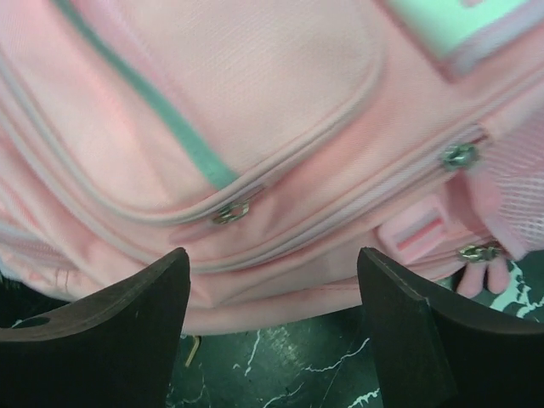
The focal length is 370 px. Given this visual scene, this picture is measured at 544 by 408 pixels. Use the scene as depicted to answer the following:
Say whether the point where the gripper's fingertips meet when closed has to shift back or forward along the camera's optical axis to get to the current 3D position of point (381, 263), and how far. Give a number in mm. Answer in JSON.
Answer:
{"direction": "back", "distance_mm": 29}

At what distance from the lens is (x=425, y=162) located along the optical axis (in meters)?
0.152

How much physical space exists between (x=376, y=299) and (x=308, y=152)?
0.065 metres

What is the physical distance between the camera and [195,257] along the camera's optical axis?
16.9cm

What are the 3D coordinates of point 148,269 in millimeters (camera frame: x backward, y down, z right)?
(-117, 21, -39)

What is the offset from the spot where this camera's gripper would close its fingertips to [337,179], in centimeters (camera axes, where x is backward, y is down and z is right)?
(-0.8, -3.1, 2.7)

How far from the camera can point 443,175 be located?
0.159 m

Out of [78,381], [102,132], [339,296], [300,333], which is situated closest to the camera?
[78,381]

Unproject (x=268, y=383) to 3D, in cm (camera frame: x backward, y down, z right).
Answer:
(-23.3, 11.5, -0.2)

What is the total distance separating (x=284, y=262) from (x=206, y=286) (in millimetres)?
41

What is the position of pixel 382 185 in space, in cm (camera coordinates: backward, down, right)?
(-15.8, -0.8, 4.7)

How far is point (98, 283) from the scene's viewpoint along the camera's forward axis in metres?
0.187

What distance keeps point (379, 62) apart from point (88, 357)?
142 millimetres

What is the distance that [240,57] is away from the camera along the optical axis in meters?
0.160

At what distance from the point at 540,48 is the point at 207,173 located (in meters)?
0.143

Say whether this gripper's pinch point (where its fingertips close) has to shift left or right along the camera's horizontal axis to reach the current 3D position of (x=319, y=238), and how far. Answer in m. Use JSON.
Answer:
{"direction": "right", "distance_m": 0.020}

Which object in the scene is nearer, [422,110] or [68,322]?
[68,322]

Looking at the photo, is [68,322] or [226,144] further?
[226,144]

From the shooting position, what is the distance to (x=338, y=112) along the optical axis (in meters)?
0.150

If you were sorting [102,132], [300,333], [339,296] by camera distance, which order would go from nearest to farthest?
1. [102,132]
2. [339,296]
3. [300,333]

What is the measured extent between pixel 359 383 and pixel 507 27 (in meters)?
0.201

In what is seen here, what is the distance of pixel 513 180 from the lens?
0.166 meters

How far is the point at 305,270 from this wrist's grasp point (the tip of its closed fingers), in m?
0.039

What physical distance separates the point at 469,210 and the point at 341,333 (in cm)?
10.8

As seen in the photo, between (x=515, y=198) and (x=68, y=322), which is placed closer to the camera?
(x=68, y=322)

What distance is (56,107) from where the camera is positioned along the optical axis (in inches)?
6.72

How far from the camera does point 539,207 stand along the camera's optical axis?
17.0 cm
